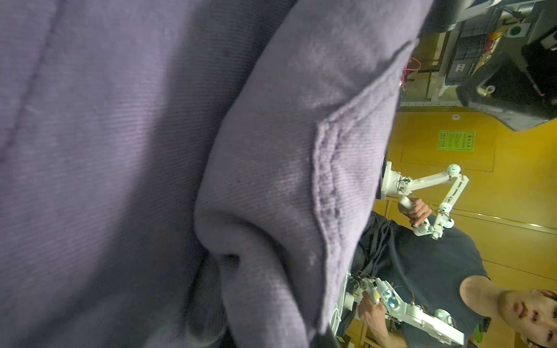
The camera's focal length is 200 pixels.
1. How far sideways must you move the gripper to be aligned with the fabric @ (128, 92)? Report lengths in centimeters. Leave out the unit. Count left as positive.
4.0
